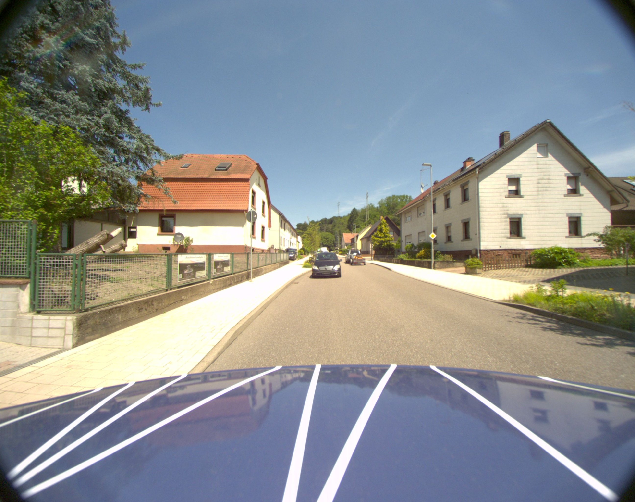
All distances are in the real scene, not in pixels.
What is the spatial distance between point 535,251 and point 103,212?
63.9ft

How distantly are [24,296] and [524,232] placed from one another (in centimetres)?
2343

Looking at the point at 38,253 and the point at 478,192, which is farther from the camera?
the point at 478,192

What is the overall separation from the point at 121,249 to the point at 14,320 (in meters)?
2.82

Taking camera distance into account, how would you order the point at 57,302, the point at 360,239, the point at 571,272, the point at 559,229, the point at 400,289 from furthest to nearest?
the point at 360,239 > the point at 559,229 > the point at 571,272 > the point at 400,289 > the point at 57,302

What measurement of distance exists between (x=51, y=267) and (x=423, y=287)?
1102cm

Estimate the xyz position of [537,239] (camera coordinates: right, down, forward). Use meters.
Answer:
(15.99, -1.02, 16.33)

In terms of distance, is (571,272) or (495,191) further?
(495,191)

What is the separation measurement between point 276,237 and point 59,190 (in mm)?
31237

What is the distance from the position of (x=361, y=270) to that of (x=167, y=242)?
16.4 m

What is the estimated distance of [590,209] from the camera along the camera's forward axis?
16.3 metres

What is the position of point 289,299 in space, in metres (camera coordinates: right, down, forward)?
(-1.07, 1.66, 8.04)

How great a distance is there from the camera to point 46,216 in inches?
148

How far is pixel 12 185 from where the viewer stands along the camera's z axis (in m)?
3.86

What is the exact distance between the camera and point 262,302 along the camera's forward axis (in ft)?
23.1

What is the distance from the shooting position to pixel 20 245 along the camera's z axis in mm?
3354

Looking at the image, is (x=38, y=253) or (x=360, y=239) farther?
(x=360, y=239)

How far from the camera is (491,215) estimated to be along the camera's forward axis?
16425 millimetres

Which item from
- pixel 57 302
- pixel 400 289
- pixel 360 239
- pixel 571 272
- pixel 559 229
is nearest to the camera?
pixel 57 302

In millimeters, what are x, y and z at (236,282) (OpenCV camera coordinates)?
(-3523, 1213, 9507)

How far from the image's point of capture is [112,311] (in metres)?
3.89

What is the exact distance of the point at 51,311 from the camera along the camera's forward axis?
3.53 m

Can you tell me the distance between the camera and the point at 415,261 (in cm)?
2040
